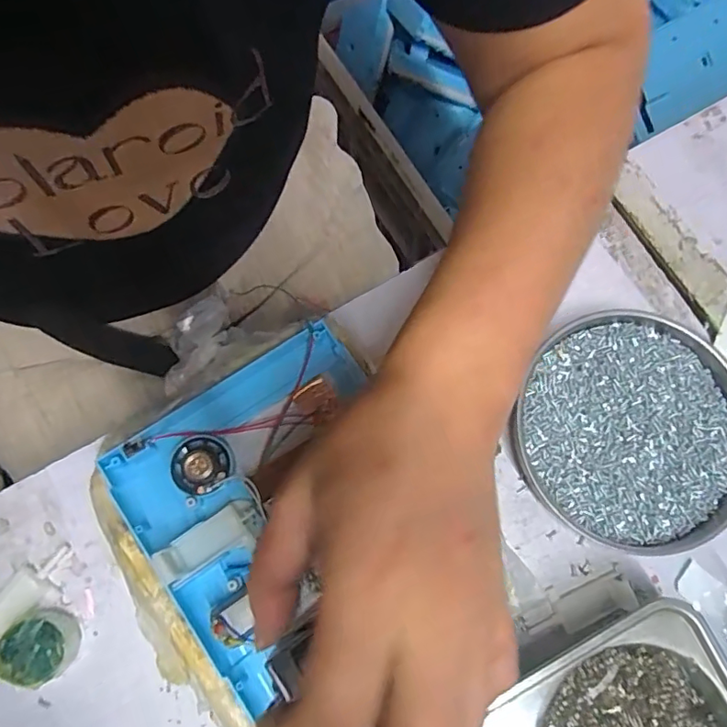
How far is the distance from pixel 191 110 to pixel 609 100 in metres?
0.183

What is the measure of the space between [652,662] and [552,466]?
0.107m

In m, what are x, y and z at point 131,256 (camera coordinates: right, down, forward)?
(-0.148, -0.068, 0.353)

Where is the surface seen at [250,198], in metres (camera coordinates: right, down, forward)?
(-0.076, -0.111, 0.368)

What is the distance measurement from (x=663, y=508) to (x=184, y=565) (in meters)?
0.259

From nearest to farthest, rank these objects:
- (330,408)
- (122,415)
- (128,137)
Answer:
(128,137)
(330,408)
(122,415)

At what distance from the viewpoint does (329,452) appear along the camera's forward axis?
0.181m

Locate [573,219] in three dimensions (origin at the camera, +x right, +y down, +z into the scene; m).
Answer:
(0.095, -0.065, 0.236)

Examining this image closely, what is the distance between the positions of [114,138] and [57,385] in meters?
0.236

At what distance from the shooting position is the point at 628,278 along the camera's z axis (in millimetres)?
339

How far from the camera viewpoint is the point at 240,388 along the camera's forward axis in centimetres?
28.5

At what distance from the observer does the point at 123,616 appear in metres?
0.282

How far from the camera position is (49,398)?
1.212 feet

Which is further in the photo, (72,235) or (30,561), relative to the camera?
(30,561)

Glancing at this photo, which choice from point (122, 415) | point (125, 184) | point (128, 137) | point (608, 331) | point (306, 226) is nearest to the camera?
point (128, 137)

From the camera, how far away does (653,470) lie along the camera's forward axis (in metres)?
0.294

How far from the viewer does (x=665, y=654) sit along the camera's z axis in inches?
9.38

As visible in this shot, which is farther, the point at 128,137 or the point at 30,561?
the point at 30,561

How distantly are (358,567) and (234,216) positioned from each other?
28.4 cm

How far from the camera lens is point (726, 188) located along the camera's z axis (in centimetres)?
35.4

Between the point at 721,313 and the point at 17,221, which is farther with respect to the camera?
the point at 721,313

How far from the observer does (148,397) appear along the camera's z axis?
1.214 feet

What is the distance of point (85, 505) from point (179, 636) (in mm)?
101
